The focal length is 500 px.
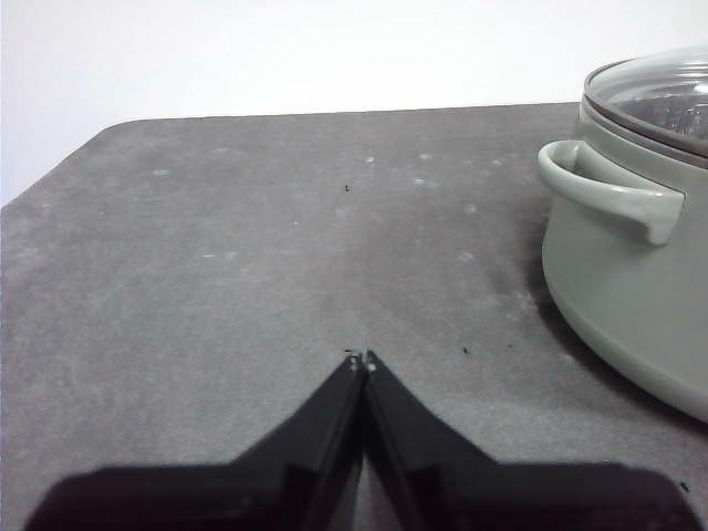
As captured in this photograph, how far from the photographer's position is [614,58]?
74.5 centimetres

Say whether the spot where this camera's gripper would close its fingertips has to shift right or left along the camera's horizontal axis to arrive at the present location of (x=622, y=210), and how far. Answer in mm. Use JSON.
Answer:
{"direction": "right", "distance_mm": 108}

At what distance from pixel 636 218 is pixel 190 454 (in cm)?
23.3

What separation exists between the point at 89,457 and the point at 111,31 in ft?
2.07

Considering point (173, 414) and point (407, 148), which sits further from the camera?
point (407, 148)

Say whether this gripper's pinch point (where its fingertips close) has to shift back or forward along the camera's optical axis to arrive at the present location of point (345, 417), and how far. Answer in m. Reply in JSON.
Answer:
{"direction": "back", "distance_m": 0.036}

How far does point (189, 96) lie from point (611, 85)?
0.60m

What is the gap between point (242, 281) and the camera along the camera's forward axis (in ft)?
1.24

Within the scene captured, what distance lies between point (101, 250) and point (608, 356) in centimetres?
38.8

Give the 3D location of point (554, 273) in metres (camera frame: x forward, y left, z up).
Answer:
(0.301, -0.115, -0.005)

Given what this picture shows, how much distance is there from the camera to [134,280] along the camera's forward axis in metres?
0.38

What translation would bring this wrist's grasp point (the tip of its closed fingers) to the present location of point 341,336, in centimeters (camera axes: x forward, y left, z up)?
(18.7, 1.3, -1.8)

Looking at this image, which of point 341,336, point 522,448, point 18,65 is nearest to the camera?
point 522,448

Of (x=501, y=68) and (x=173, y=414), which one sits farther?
(x=501, y=68)

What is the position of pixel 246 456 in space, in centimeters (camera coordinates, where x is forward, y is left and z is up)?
(8.3, 1.9, -3.1)

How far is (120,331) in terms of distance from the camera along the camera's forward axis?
1.089 ft

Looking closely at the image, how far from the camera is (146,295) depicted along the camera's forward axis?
364 mm

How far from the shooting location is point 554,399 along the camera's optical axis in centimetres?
27.2

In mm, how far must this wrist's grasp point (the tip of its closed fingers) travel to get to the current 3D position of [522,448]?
152

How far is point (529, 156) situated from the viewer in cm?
57.2

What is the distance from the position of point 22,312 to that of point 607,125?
0.39 metres

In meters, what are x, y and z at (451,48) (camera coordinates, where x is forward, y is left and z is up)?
(0.725, -0.129, 0.314)

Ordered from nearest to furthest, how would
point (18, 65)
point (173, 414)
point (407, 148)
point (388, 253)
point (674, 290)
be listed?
point (674, 290)
point (173, 414)
point (388, 253)
point (407, 148)
point (18, 65)

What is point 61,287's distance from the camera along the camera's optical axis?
378 millimetres

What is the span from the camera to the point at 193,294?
0.36 meters

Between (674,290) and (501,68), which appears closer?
(674,290)

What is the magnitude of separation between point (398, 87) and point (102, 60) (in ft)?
1.37
